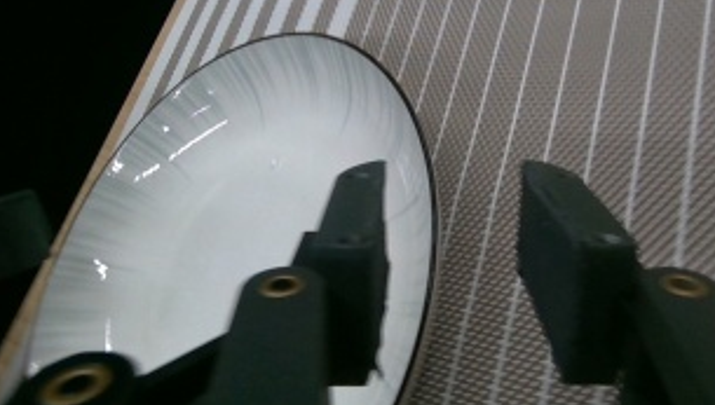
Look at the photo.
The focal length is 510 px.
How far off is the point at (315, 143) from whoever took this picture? 0.197 metres
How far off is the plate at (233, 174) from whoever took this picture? 0.230 metres
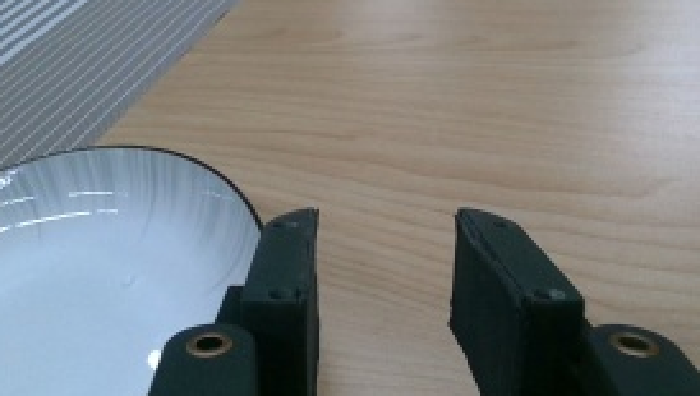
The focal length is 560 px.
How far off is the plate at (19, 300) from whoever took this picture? 0.200 metres
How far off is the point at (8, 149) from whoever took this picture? 0.321 metres
